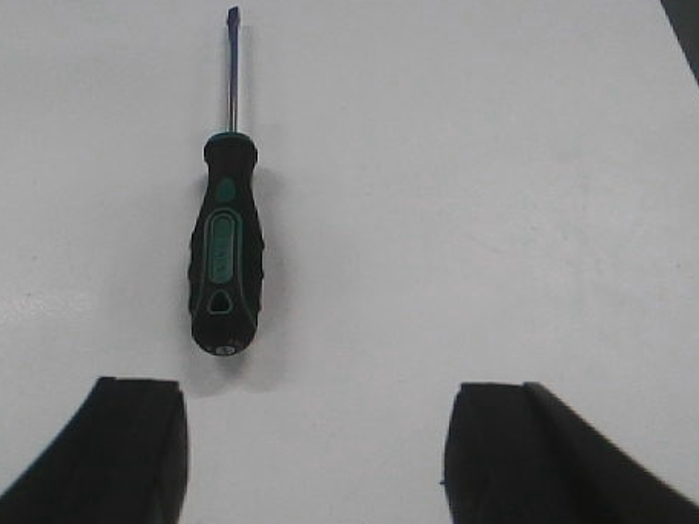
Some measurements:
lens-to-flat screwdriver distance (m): 0.332
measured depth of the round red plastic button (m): Round red plastic button not found.
